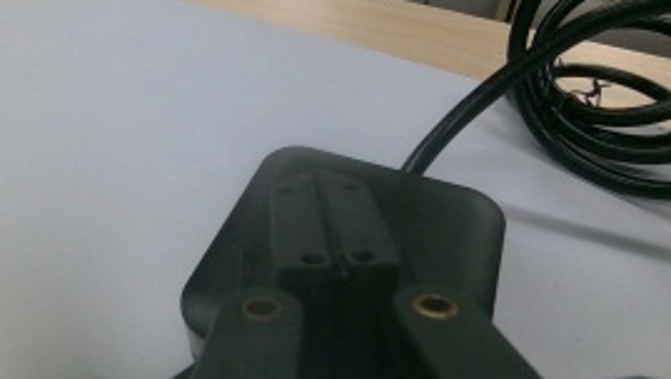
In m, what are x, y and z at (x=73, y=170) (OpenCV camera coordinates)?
(-0.107, -0.008, 0.209)

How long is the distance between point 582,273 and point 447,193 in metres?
0.086

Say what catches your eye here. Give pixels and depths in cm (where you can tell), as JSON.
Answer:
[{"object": "adapter", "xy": [450, 218], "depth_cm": 12.7}, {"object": "coiled black cable", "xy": [637, 78]}]

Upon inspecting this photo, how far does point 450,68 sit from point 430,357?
0.257 meters

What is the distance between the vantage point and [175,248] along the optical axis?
0.186 metres

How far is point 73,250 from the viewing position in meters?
0.181

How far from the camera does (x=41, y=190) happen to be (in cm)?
20.0

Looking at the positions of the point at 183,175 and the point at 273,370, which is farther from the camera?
the point at 183,175

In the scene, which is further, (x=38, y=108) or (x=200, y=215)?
(x=38, y=108)

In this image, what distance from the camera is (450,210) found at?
0.424ft

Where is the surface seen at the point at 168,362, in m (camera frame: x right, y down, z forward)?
(-0.050, 0.052, 0.156)

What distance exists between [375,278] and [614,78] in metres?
0.242

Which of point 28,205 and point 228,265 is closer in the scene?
point 228,265

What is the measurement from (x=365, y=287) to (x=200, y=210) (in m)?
0.131

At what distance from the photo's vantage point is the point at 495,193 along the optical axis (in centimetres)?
21.6

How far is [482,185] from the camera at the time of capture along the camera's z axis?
0.718 feet

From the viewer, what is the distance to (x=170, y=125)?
0.233 meters

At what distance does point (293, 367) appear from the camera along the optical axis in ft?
0.198
